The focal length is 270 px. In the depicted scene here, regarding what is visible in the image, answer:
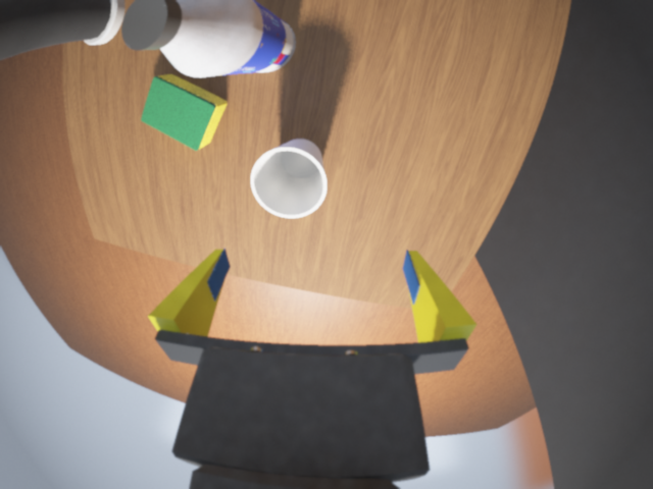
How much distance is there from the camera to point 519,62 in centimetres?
21.6

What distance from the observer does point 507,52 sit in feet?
0.698

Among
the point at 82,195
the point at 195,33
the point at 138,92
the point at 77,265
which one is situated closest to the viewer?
the point at 195,33

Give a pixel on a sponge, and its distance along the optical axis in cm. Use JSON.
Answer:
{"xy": [183, 110], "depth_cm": 25.8}

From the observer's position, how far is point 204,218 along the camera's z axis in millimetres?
396

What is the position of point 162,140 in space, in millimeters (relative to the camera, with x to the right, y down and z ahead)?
(-238, -152, 317)

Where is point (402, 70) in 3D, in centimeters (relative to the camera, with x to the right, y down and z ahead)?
(8.7, -19.9, 25.2)

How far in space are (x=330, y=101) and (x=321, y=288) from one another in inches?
12.16

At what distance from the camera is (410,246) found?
39.9 cm

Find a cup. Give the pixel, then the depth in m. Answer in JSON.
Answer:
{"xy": [290, 179], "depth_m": 0.334}

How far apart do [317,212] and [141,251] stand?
0.378 metres

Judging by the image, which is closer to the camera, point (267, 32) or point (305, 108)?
point (267, 32)

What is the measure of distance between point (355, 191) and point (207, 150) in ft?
0.696

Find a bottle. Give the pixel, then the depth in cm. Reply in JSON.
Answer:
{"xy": [210, 35], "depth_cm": 10.7}

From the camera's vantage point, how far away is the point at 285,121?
0.301 m

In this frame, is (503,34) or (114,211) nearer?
(503,34)

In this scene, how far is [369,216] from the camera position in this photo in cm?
37.4

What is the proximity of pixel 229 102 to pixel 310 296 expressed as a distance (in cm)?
131.5

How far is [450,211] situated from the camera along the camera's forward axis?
1.170 feet

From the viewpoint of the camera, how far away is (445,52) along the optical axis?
0.231m
